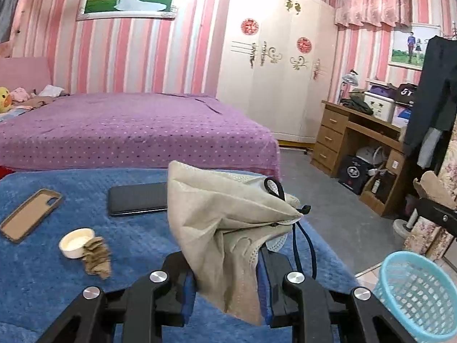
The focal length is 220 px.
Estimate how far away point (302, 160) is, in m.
2.437
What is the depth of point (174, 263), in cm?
9.1
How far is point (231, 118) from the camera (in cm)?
134.1
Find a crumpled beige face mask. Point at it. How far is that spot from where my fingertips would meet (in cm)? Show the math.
Where the fingertips would meet: pixel (225, 239), depth ≈ 13.1 cm
Crumpled beige face mask: pixel (226, 226), depth ≈ 9.7 cm
Ahead = object depth − fingertip depth = 9.7 − 13.1 = -3.4 cm
Right of the fingertips ≈ 0.0 cm
Down from the fingertips ≈ -1.5 cm
Straight-line distance = √(ahead² + right² + down²) = √((-3.4)² + 0.0² + (-1.5)²) = 3.7 cm
